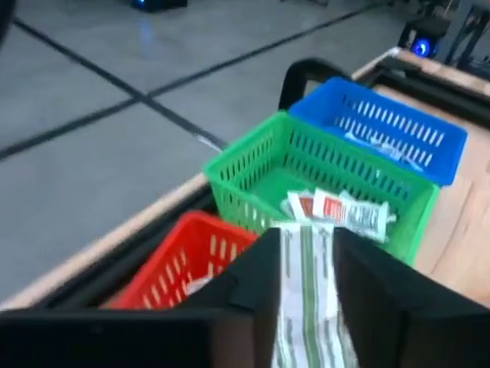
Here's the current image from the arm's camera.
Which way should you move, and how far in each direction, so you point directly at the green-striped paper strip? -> Right by 9 mm, then down by 84 mm.
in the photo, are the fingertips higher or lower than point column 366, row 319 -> Higher.
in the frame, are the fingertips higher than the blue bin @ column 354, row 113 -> No.
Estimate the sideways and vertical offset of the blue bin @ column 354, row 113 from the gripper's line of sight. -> Right by 76 mm, then up by 4 mm.
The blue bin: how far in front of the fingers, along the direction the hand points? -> 290 mm.
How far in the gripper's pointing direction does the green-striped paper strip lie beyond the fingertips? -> 43 mm.
